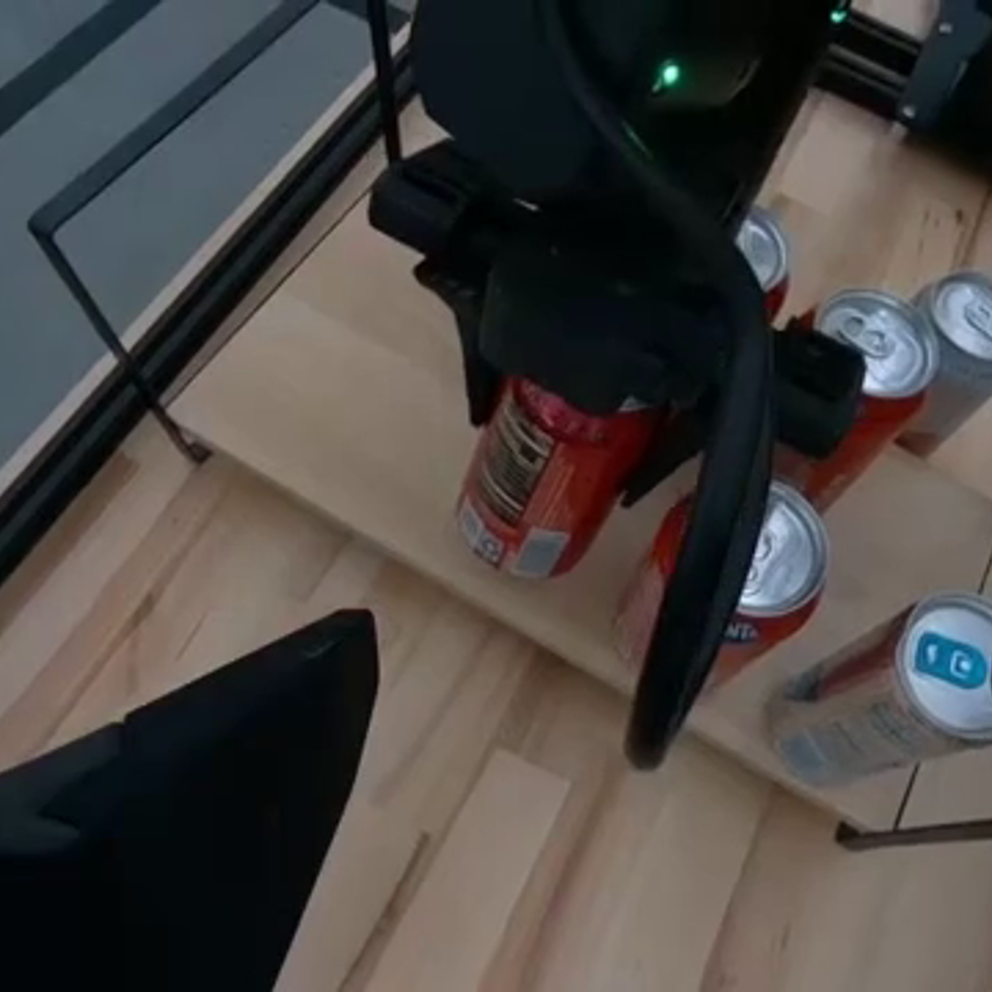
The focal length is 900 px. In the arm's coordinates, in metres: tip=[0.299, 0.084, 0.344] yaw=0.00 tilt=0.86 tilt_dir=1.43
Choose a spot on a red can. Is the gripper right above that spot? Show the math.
Red can: at (863, 318)
Going straight down, the gripper lands at: (519, 902)
Gap right in the picture ≈ 0.122 m
Gap up in the picture ≈ 0.213 m
Picture right, in the arm's axes = (cos(yaw), sin(yaw)) = (cos(0.00), sin(0.00)) = (1.000, 0.000)
Picture up, in the arm's axes = (-sin(yaw), cos(yaw)) = (0.000, 1.000)
Move = gap right × picture right + gap up × picture up = 0.122 × (1.000, 0.000) + 0.213 × (0.000, 1.000) = (0.122, 0.213) m
New position = tip + move = (0.299, 0.084) + (0.122, 0.213) = (0.421, 0.297) m
Distance to move = √(0.122² + 0.213²) = 0.245 m
Lined up (within 0.02 m)? 0.245 ≥ 0.02, so no
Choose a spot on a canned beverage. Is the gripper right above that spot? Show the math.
Canned beverage: at (558, 453)
Going straight down, the gripper lands at: (519, 902)
Gap right in the picture ≈ -0.003 m
Gap up in the picture ≈ 0.143 m
Picture right, in the arm's axes = (cos(yaw), sin(yaw)) = (cos(0.00), sin(0.00)) = (1.000, 0.000)
Picture up, in the arm's axes = (-sin(yaw), cos(yaw)) = (0.000, 1.000)
Move = gap right × picture right + gap up × picture up = -0.003 × (1.000, 0.000) + 0.143 × (0.000, 1.000) = (-0.003, 0.143) m
New position = tip + move = (0.299, 0.084) + (-0.003, 0.143) = (0.296, 0.227) m
Distance to move = √((-0.003)² + 0.143²) = 0.143 m
Lined up (within 0.02 m)? 0.143 ≥ 0.02, so no
